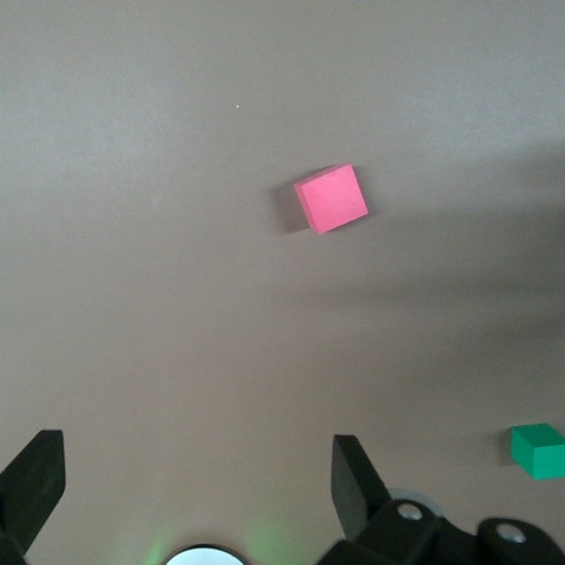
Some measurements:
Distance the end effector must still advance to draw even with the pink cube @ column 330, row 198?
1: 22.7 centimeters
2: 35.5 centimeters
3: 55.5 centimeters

2

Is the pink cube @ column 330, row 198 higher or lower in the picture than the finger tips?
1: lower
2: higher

2

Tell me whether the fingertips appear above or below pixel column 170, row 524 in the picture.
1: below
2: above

2

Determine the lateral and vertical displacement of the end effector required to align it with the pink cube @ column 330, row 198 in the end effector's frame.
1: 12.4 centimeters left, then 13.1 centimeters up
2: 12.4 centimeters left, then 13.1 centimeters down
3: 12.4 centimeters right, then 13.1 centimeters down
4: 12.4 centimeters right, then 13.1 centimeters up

4

